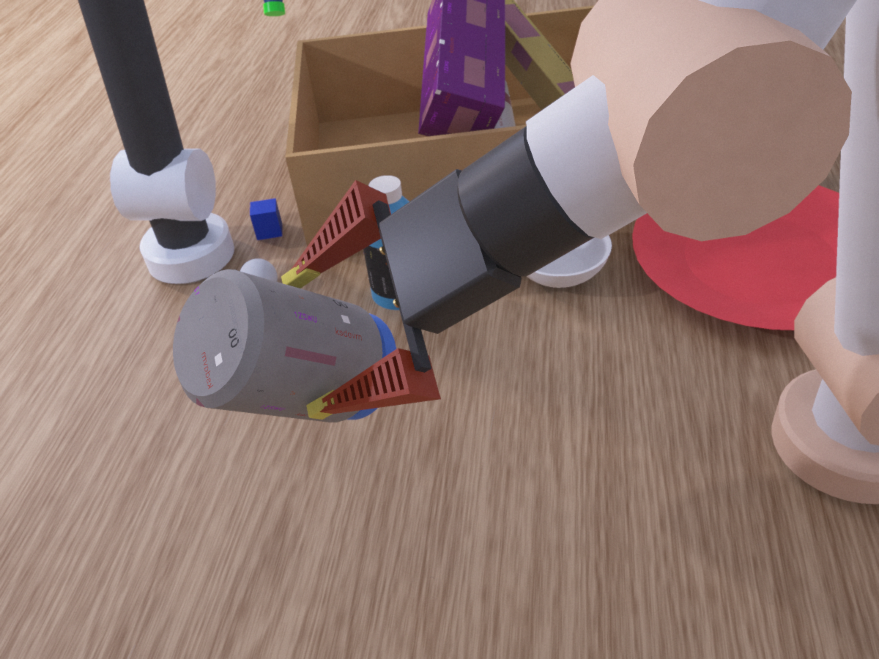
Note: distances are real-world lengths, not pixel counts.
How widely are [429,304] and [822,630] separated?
14.32 inches

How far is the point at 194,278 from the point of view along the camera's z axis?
2.861ft

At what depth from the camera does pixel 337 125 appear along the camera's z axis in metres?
1.110

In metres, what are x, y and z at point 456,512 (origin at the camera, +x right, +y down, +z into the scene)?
(0.014, 0.145, 0.631)

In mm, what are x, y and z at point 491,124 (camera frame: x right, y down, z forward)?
(56, -218, 845)

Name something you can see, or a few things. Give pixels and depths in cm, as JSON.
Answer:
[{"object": "jar", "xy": [272, 346], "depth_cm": 43.5}, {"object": "block", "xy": [266, 219], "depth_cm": 91.1}]

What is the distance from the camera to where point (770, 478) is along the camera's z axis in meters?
0.630

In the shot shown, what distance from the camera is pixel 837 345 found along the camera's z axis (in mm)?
563

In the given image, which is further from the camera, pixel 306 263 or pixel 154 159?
pixel 154 159

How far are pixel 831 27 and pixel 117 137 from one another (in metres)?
1.040

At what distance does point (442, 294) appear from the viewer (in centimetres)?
41.0

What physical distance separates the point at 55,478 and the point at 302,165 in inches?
15.12

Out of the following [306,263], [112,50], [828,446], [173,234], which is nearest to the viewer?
[306,263]

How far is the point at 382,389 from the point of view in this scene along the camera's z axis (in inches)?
16.89

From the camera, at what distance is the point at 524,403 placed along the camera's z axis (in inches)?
27.91

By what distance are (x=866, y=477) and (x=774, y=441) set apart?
0.077 m

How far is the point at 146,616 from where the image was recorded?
0.587m

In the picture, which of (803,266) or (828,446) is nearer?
(828,446)
